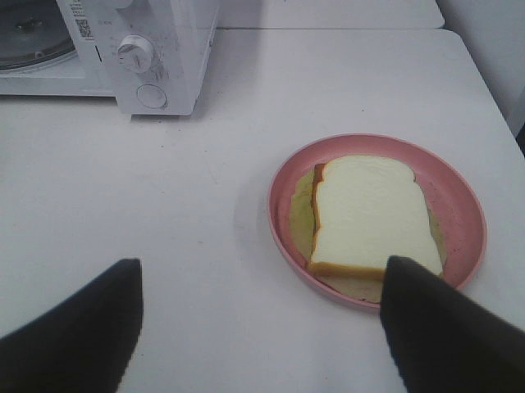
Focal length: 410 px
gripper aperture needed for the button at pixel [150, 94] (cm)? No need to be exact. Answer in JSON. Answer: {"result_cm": 4}
